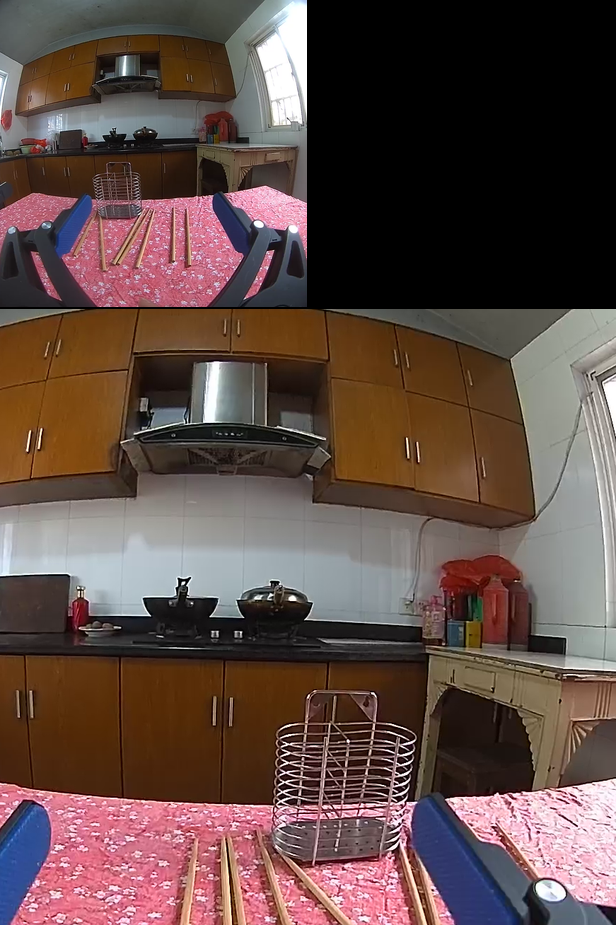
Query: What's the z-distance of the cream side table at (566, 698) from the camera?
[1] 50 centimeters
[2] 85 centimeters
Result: 2
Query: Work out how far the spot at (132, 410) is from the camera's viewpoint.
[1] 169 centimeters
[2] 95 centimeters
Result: 1
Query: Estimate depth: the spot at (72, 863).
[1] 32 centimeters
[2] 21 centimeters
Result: 1
